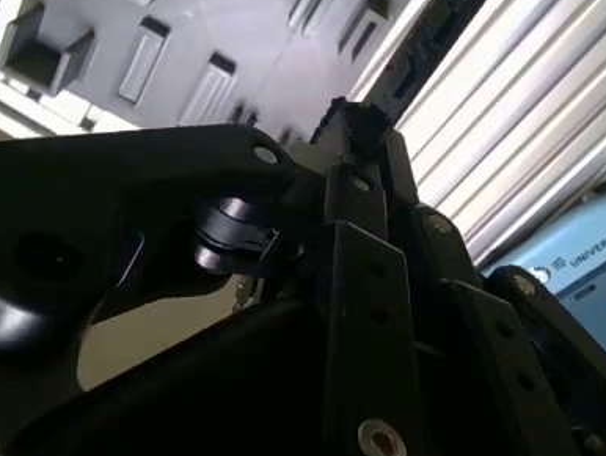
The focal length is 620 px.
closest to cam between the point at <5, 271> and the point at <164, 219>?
The point at <5, 271> is nearer.
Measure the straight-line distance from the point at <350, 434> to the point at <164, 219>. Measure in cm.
Just about 4.6 cm.
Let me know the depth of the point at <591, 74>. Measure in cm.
Approximately 39.1 cm.
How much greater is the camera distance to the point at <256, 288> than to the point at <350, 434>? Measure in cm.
Something like 4.9 cm.
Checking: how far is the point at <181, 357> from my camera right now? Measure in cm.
Roughly 7.6 cm from the viewpoint.
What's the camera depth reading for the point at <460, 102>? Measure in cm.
Approximately 41.1 cm.
